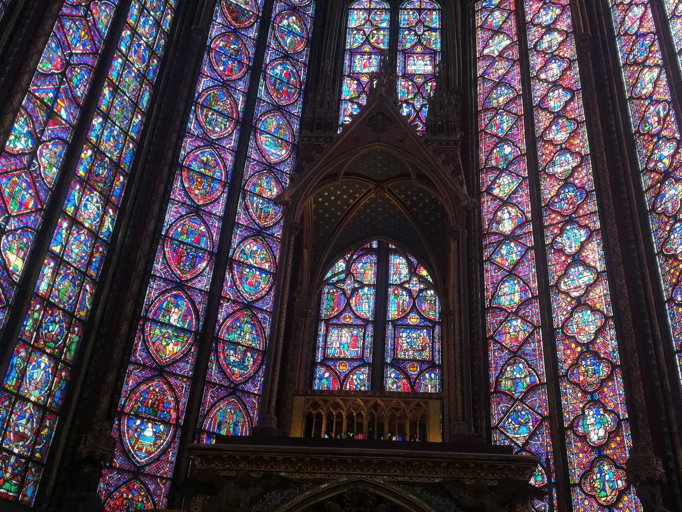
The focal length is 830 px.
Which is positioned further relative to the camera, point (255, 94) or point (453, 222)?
point (255, 94)

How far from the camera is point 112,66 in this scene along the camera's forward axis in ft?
37.9

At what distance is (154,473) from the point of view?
10.1 meters

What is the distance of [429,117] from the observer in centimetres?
1088

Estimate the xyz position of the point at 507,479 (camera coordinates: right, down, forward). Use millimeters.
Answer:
(1353, 1815, 6707)

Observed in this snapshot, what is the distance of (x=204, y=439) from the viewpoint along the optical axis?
10589mm

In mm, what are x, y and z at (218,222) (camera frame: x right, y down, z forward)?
(-1771, -489, 12147)

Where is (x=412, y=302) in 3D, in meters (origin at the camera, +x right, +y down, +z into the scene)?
(1.06, 0.69, 12.30)

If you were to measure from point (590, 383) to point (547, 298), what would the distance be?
1.46m

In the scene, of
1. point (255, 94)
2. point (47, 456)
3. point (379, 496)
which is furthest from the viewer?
point (255, 94)

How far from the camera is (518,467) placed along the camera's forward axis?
6.71 meters

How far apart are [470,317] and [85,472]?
5.44 metres

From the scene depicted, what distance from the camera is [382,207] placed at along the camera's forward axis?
35.0 ft

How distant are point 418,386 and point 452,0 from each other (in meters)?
6.70

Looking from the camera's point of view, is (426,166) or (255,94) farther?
(255,94)

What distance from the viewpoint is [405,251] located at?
10.7 meters

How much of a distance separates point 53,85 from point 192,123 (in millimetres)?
2576

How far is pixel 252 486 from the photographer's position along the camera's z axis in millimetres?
6782

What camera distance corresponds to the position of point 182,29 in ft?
43.0

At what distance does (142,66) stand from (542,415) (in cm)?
746

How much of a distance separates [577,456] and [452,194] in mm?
3584

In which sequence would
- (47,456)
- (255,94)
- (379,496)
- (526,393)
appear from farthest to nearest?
(255,94) → (526,393) → (47,456) → (379,496)

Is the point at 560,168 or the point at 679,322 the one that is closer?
the point at 679,322
